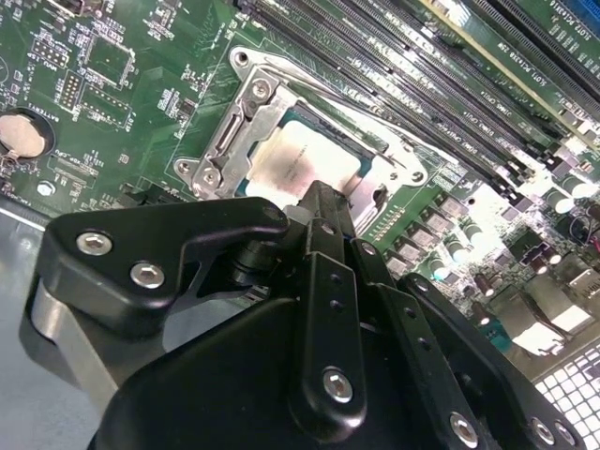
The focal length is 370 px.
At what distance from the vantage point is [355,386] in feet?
0.212

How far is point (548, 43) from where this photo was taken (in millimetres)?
137

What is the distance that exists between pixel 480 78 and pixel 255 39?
0.093m

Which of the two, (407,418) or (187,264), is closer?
(407,418)

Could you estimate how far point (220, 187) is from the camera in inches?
6.80

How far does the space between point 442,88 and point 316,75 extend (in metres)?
0.053

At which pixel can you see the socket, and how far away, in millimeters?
(253, 112), 158 millimeters

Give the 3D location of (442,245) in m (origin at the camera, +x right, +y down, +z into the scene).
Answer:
(0.077, 0.012, 0.198)

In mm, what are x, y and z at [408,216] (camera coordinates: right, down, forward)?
(56, -4, 188)

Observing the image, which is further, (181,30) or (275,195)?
(275,195)

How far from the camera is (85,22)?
14.3 cm

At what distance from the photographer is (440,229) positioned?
184 mm

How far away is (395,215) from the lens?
0.615 ft

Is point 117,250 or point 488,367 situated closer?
point 117,250

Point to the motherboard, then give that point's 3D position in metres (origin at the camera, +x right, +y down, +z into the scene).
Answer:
[94, 94], at (-0.087, -0.055, 0.157)

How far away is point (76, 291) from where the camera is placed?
66mm

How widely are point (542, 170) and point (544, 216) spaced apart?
41mm

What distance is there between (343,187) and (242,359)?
114 mm

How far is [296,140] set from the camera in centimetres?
15.8
